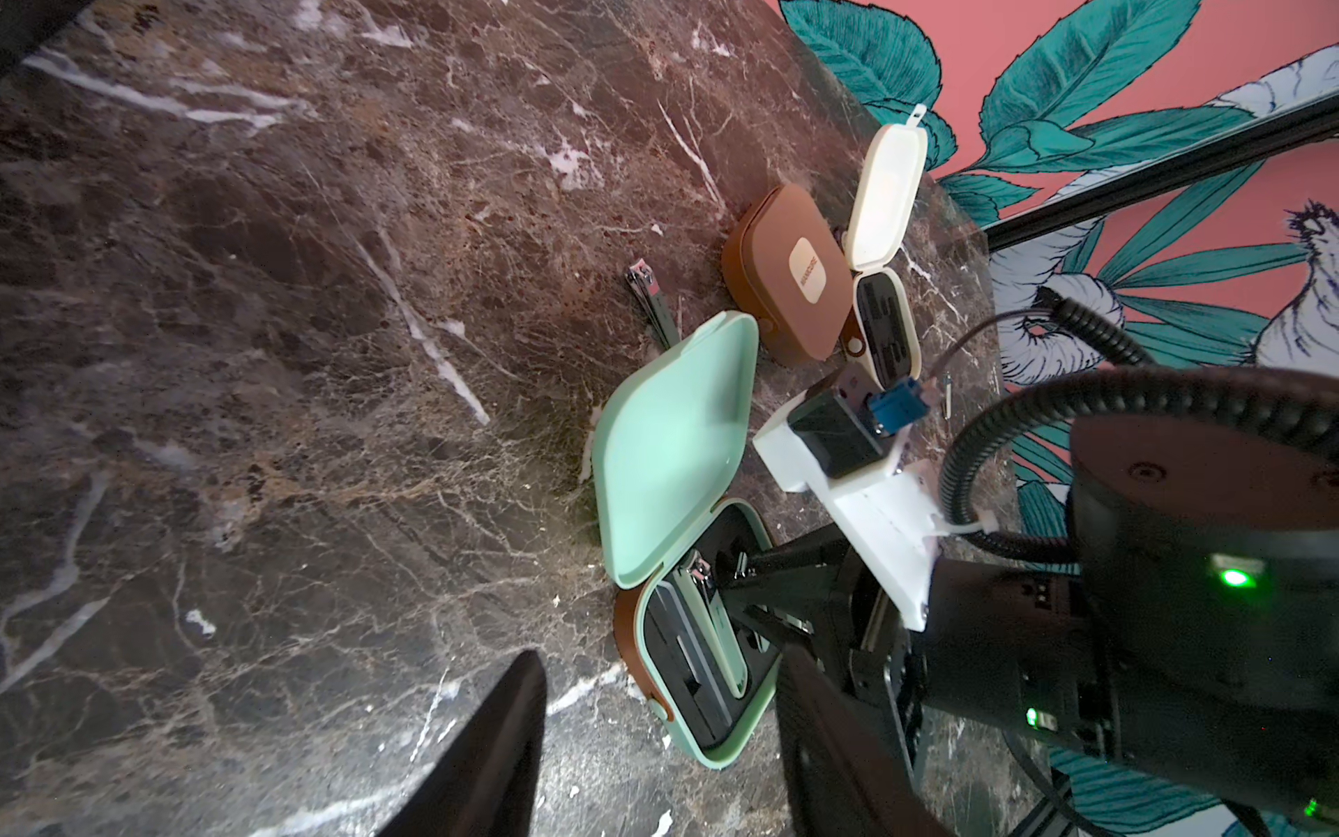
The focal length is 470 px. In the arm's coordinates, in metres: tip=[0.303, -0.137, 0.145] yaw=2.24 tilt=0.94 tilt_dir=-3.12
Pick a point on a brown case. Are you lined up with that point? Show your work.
Brown case: at (783, 263)
Spot straight below the gripper: (455, 598)
Offset right in the image ≈ 0.192 m
Offset up in the image ≈ 0.193 m
Image right, in the arm's axes = (cos(yaw), sin(yaw)) = (cos(2.24), sin(2.24)) = (-0.620, 0.784)
Image up, in the arm's axes = (-sin(yaw), cos(yaw)) = (-0.784, -0.620)
Move = offset right · image right + offset up · image up = 0.192 · (-0.620, 0.784) + 0.193 · (-0.784, -0.620) = (-0.270, 0.031) m
Target = tip + move = (0.303, -0.137) + (-0.270, 0.031) = (0.033, -0.106) m
Length of the move = √((-0.270)² + 0.031²) = 0.272 m
Lined up (within 0.02 m)? 0.272 ≥ 0.02, so no
